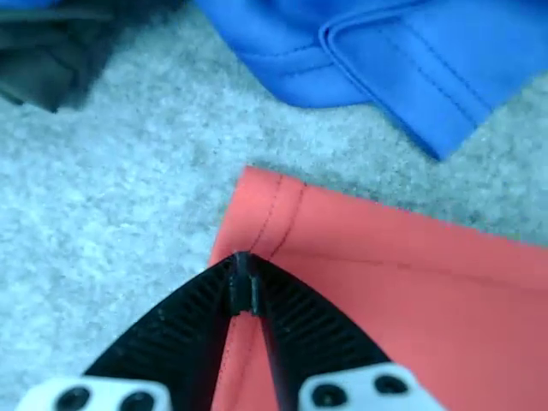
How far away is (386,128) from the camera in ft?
0.367

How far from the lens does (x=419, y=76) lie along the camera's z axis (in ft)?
0.338

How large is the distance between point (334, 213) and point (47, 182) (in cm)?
8.5

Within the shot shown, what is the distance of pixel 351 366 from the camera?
0.081m

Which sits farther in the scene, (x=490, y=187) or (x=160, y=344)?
(x=490, y=187)

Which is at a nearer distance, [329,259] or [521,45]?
[521,45]

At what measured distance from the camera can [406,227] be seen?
0.116 m

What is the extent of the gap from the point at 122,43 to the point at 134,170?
0.035 meters

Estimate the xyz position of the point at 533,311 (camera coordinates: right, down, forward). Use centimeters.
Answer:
(9.1, 3.7, 13.2)

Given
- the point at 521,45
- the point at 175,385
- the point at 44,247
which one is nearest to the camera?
the point at 175,385

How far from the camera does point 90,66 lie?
0.346 feet

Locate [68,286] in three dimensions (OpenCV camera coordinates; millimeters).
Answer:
(-62, 27, 125)

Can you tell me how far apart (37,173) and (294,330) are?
0.086 metres

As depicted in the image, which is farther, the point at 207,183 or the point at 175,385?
the point at 207,183

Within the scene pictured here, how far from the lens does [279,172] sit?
0.115 m

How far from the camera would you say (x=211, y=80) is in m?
0.107

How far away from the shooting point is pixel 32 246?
0.121 meters

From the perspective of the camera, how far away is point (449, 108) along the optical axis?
0.106m

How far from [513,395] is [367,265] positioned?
76 mm

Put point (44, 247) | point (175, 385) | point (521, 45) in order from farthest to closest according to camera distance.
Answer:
point (44, 247)
point (521, 45)
point (175, 385)

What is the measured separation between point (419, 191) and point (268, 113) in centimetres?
5.1

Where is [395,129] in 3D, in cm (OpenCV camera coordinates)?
(3.8, -2.1, 11.2)

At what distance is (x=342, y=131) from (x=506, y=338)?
0.094 meters
